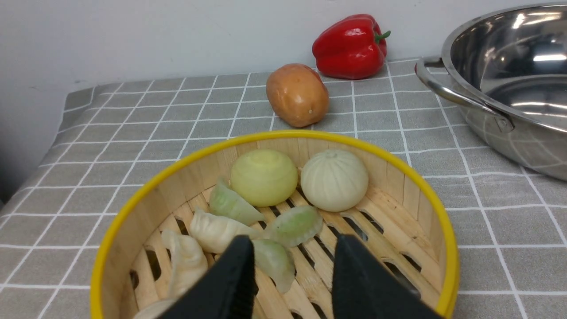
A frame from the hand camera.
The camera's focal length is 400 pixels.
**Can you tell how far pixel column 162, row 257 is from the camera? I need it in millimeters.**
About 290 mm.

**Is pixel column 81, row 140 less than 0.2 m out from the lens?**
Nope.

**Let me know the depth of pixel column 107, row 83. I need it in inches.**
23.4 in or so.

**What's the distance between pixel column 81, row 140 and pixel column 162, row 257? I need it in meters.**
approx 0.251 m

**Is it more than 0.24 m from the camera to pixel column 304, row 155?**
Yep.

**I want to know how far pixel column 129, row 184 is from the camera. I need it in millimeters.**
It's 396 mm away.

